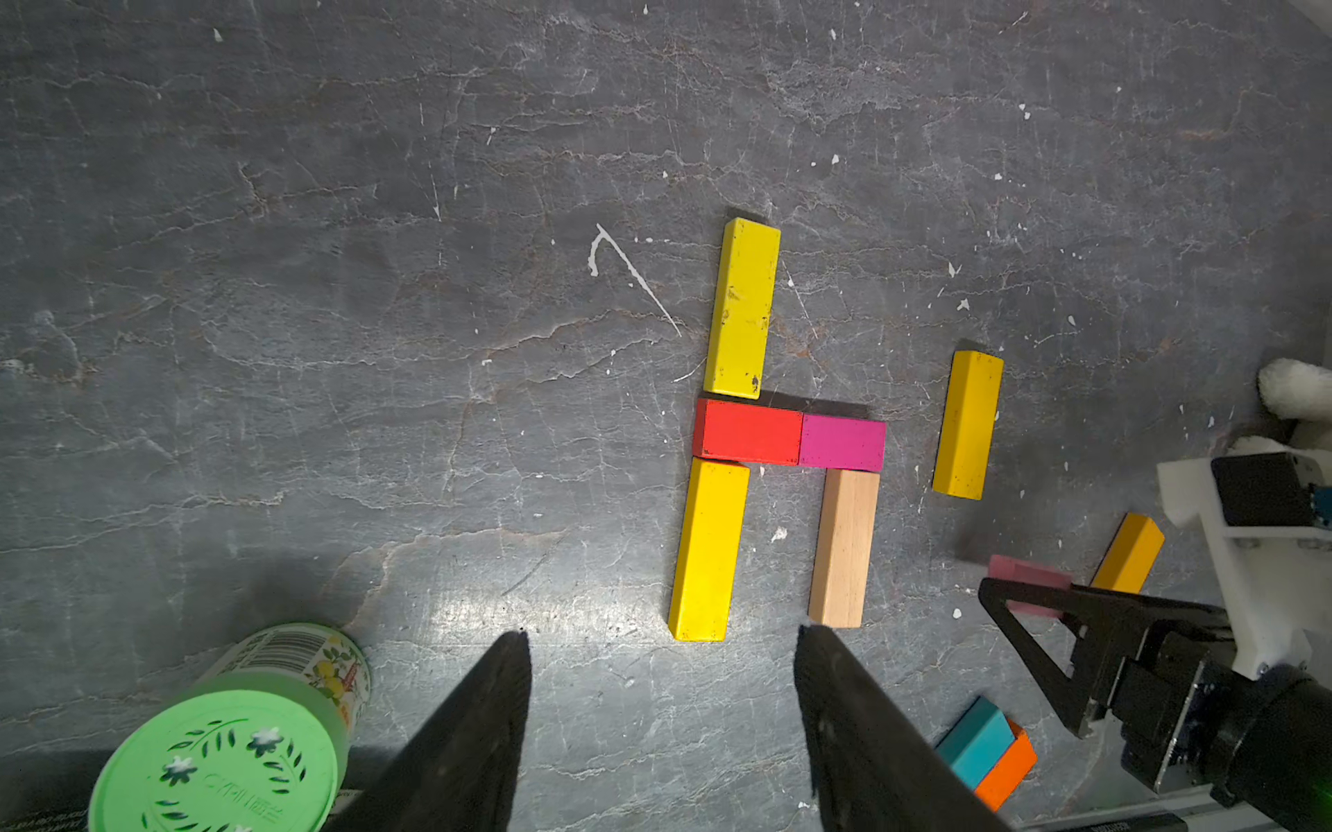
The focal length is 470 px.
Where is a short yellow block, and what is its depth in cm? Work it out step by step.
Pixel: (973, 383)
Opposite edges: (957, 496), (980, 352)
Size in pixels = sqrt((980 - 957)^2 + (496 - 352)^2) = 146 px
Real size ≈ 9.0 cm
Distance = focal length * real size / size in pixels = 470 * 9.0 / 146 = 29.0 cm
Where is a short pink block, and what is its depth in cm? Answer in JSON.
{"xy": [839, 443], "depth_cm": 27.1}
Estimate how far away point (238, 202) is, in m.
0.193
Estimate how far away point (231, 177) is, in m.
0.192
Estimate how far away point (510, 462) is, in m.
0.229
